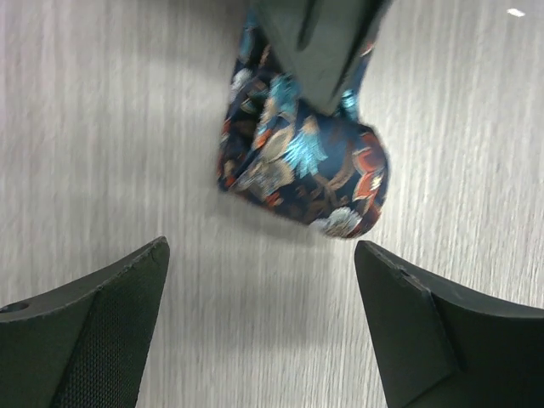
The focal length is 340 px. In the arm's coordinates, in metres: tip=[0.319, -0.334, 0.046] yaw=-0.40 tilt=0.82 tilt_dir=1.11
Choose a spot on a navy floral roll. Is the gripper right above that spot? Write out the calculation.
Navy floral roll: pixel (314, 167)
Spot straight below the gripper: (262, 236)
Error right in the image: about 0.017 m
Error up in the image: about 0.033 m
Image right, in the arm's axes = (cos(yaw), sin(yaw)) = (cos(-0.40), sin(-0.40)) = (0.921, -0.389)
Image up, in the arm's axes = (-sin(yaw), cos(yaw)) = (0.389, 0.921)
Move = error right * image right + error up * image up = 0.017 * (0.921, -0.389) + 0.033 * (0.389, 0.921) = (0.028, 0.024) m
New position = tip + move = (0.319, -0.334) + (0.028, 0.024) = (0.347, -0.310) m
Length of the move = sqrt(0.028^2 + 0.024^2) = 0.037 m
Lined up (within 0.02 m)? 0.037 >= 0.02, so no
